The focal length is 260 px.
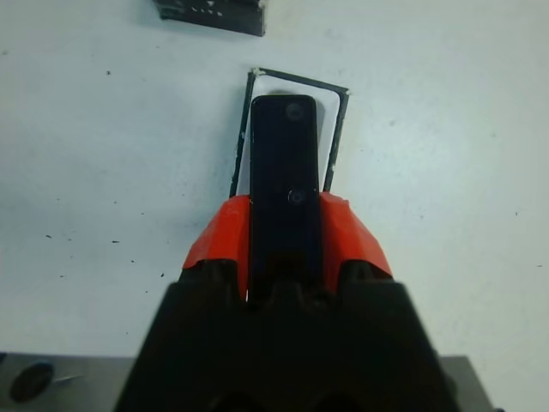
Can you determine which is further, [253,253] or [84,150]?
[84,150]

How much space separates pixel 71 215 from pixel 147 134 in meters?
0.060

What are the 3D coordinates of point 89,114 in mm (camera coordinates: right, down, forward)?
(-101, -56, 132)

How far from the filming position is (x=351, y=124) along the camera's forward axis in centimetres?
14.6

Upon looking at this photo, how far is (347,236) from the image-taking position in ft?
0.274

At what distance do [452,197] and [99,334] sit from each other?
8.92 inches

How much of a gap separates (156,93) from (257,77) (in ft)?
0.189

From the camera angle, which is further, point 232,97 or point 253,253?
point 232,97

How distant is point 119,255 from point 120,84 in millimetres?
91

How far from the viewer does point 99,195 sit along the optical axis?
138 mm

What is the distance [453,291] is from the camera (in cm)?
16.7

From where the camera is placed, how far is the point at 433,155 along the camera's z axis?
15.4 centimetres

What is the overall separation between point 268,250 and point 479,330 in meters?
0.170

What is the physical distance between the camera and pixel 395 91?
0.147 m

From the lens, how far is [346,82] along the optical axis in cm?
14.4

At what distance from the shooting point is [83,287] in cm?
14.3

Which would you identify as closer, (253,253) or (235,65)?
(253,253)

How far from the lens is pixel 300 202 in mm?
104

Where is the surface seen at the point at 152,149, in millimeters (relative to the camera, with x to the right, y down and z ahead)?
(-70, -39, 138)

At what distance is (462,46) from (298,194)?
141mm

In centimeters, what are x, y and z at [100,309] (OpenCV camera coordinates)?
(-10.4, 5.0, 14.6)
